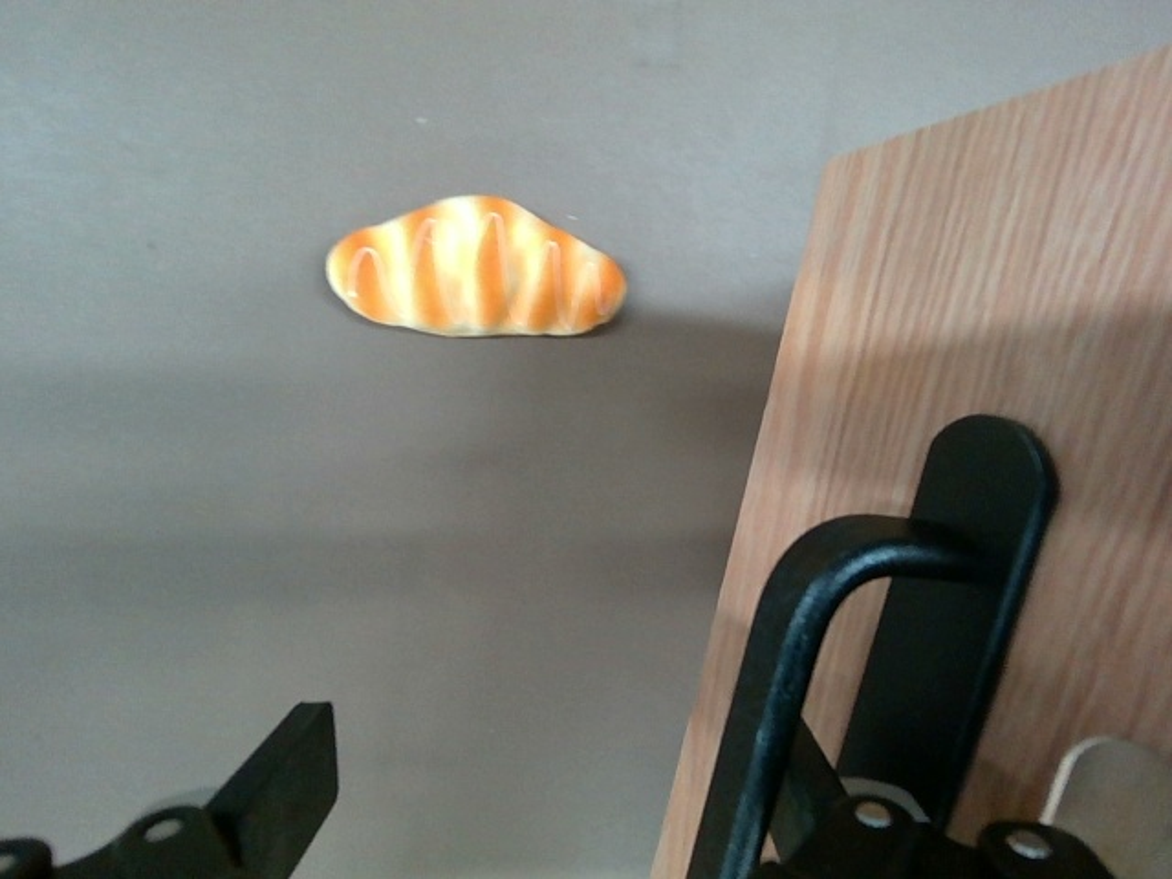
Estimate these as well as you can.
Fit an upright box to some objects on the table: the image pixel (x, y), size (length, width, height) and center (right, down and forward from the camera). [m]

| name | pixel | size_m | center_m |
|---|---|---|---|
| toy bread loaf | [477, 266] | [0.130, 0.060, 0.038] | [-0.049, -0.079, 0.330] |

